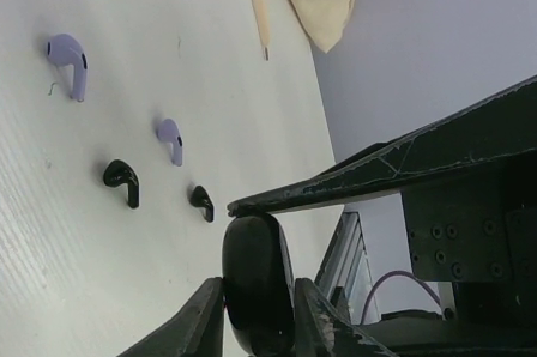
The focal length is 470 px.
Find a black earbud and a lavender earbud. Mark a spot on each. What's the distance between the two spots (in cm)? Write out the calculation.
Black earbud: pixel (118, 175), depth ≈ 25.7 cm
Lavender earbud: pixel (64, 50), depth ≈ 22.6 cm
Gap in the image plane ≈ 6.0 cm
Depth gap = 25.7 − 22.6 = 3.1 cm
Total distance = √(gap in the image plane² + depth gap²) = √(6.0² + 3.1²) = 6.8 cm
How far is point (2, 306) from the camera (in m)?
0.194
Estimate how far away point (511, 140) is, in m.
0.129
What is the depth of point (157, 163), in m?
0.304
